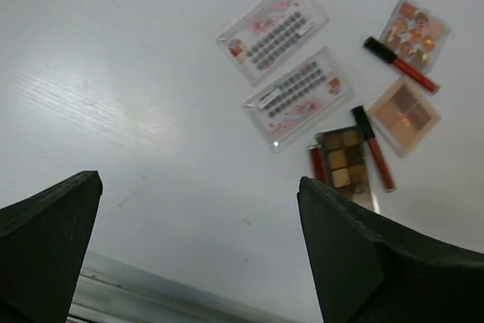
To drag the square brown palette at pixel 405,117 across to the small round-pan palette at pixel 415,34, does it go up or down in the image?
up

Is 100 mm forward too far, in the sense that the gripper's fingertips would go past the small round-pan palette at pixel 415,34?
no

Would a 89 mm forward shift leave the gripper's fingertips short of the square brown palette at pixel 405,117?
yes

